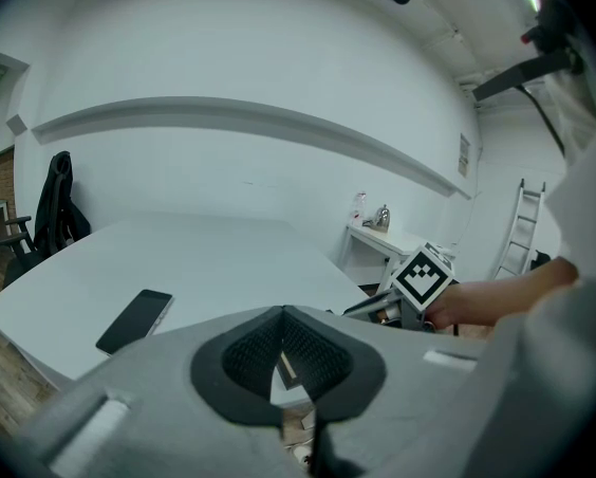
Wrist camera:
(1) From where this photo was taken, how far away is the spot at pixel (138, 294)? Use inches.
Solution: 9.1 inches
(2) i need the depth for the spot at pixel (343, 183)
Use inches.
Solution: 49.6 inches
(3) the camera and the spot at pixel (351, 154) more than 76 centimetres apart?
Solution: yep
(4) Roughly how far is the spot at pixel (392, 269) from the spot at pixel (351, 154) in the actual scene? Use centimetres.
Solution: 92.4 centimetres
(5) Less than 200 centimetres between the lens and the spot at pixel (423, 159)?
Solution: yep
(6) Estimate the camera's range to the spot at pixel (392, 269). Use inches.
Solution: 37.4 inches
